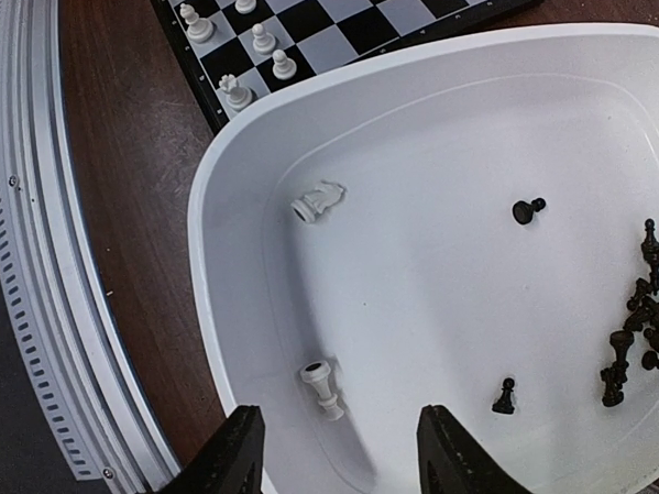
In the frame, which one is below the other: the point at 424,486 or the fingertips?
the point at 424,486

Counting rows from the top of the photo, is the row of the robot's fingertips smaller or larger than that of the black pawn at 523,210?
larger

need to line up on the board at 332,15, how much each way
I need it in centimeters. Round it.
0 cm to the left and 13 cm up

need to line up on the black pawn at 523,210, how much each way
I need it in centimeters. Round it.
12 cm to the right and 1 cm up

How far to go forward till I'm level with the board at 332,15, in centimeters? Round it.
21 cm

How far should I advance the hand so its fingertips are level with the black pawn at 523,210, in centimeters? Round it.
14 cm

